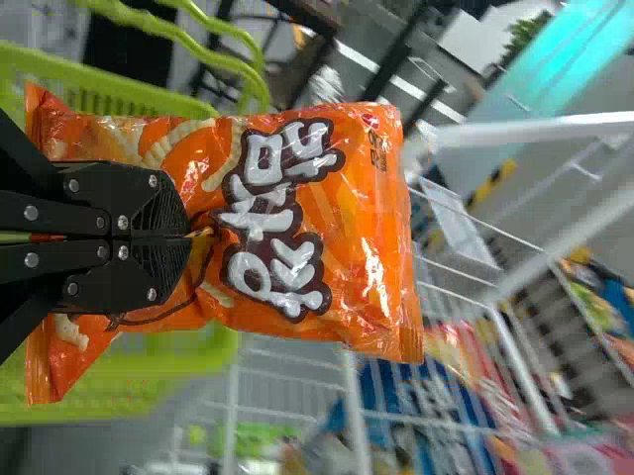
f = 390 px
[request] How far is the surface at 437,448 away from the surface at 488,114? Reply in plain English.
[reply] A string stretched from the surface at 437,448 to the surface at 488,114 would measure 213 cm.
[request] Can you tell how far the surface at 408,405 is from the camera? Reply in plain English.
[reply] From the look of it, the surface at 408,405 is 42 cm from the camera.
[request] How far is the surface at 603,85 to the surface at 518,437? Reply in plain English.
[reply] As the crow flies, the surface at 603,85 to the surface at 518,437 is 178 cm.
